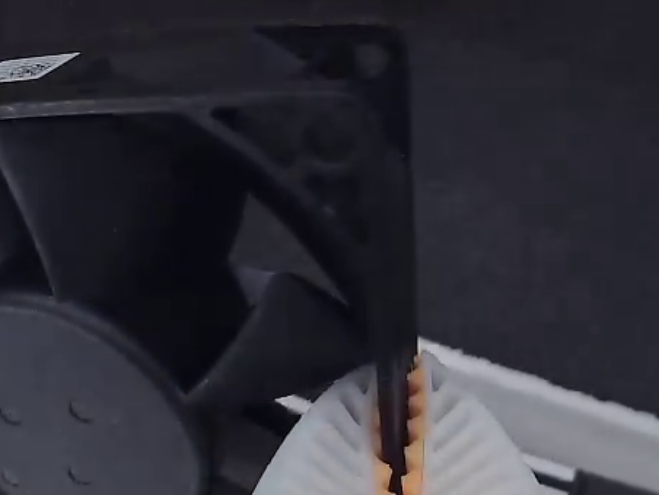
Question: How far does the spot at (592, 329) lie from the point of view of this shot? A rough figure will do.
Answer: Estimated at 30 cm.

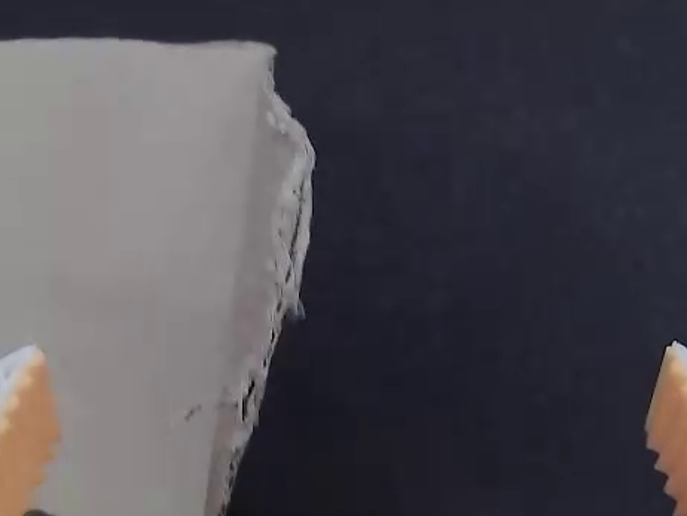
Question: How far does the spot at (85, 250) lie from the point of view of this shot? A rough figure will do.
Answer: Estimated at 20 cm.

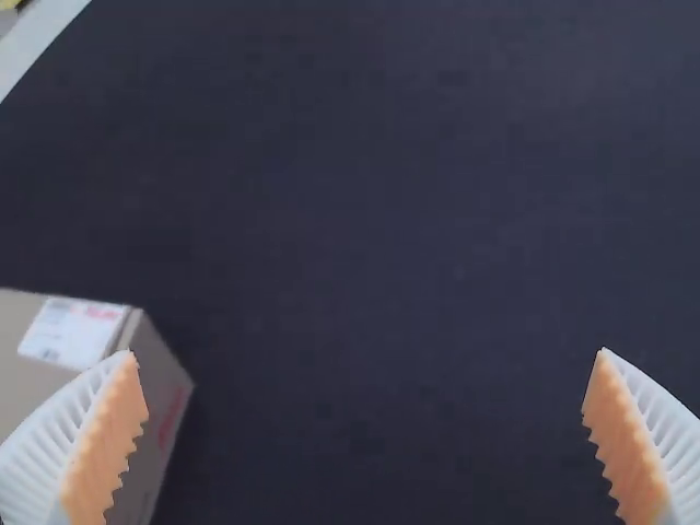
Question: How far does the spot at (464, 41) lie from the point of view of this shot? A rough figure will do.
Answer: Estimated at 61 cm.

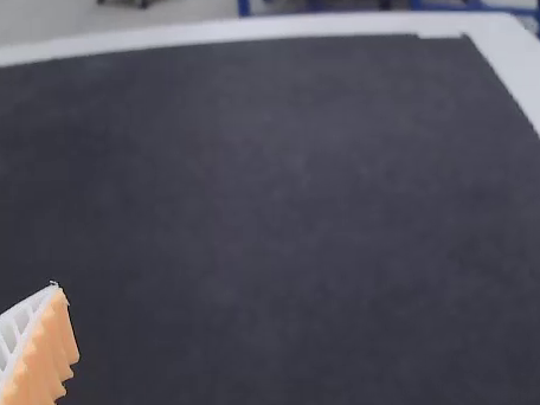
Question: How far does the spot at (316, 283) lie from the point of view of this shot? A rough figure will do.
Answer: Estimated at 45 cm.

